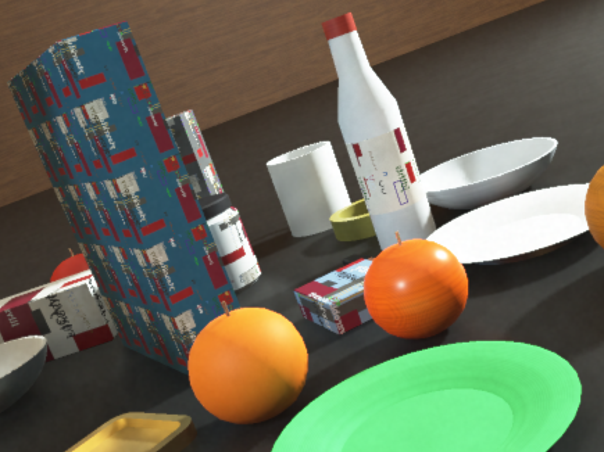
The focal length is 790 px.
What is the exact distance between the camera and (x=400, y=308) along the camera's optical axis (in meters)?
0.525

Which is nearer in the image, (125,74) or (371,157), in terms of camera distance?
(125,74)

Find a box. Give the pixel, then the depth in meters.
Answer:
(125,190), 0.595 meters

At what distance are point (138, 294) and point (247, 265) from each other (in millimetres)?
192

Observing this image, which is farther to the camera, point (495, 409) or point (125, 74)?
point (125, 74)

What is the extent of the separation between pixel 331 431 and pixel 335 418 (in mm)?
13

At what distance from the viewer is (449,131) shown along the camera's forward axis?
1.391m

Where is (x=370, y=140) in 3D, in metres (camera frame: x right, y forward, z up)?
(0.065, 0.763, 0.082)

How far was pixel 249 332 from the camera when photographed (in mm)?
491

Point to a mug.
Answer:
(308,187)

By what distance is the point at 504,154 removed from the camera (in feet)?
3.000

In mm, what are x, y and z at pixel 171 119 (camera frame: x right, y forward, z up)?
(-147, 903, 119)

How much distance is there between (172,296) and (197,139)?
37.9cm

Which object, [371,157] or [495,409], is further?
[371,157]

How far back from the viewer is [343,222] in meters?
0.888

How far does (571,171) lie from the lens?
0.849 meters

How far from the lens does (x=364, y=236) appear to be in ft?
2.888

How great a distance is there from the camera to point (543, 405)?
39.1 centimetres

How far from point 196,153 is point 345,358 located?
424 mm
